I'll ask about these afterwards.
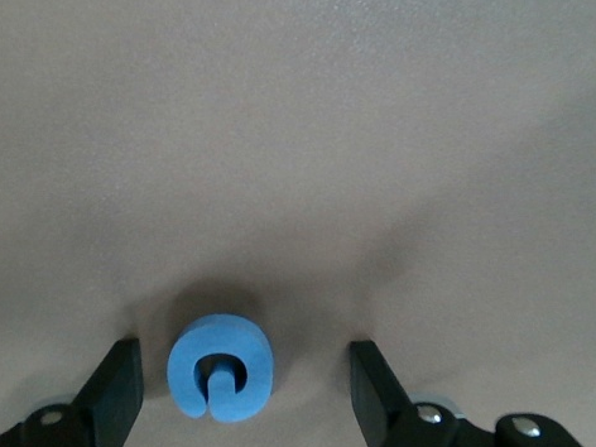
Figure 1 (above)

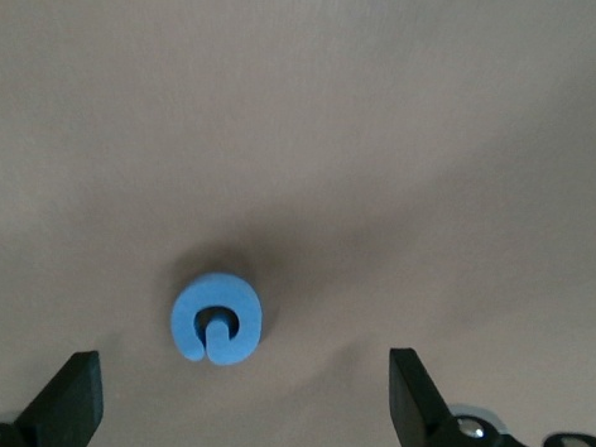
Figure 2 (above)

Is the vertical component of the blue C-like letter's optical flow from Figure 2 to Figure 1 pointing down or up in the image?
down
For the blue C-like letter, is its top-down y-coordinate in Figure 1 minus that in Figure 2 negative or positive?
positive
